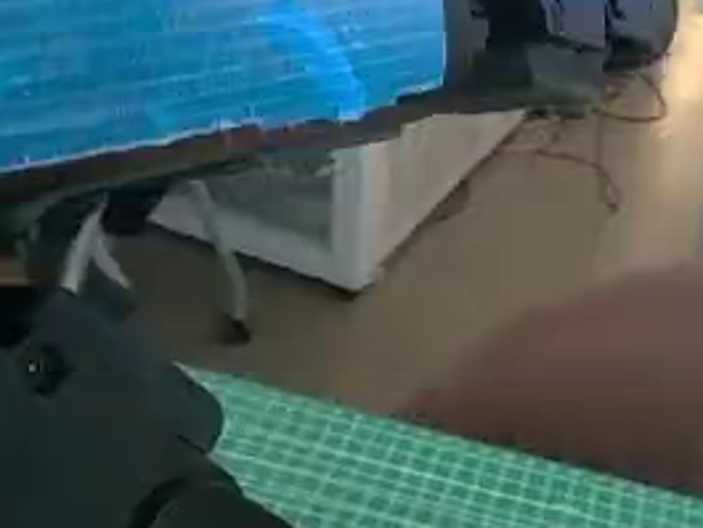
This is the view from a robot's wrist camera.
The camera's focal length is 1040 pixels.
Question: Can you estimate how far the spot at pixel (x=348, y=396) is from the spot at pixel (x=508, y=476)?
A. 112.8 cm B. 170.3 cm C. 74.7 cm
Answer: A

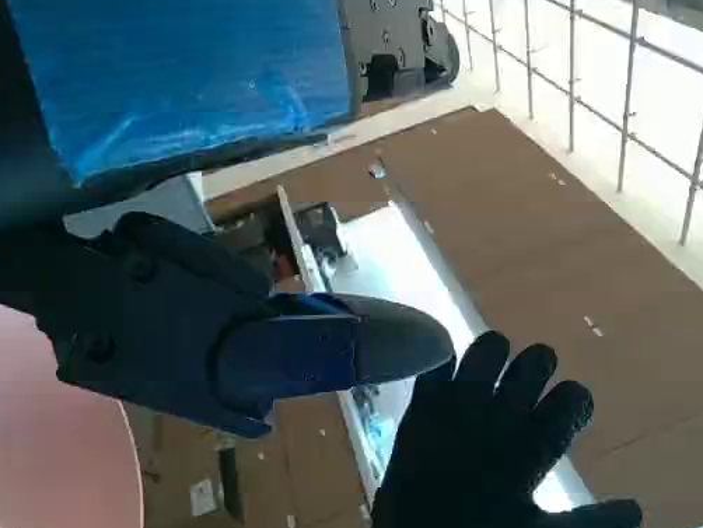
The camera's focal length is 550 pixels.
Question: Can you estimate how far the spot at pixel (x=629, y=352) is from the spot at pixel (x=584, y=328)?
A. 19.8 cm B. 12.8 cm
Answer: A

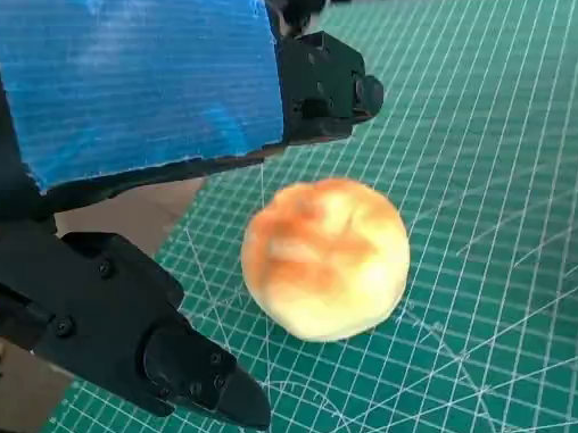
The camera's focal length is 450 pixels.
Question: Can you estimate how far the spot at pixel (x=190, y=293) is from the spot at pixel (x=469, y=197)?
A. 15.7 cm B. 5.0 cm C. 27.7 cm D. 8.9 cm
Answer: A

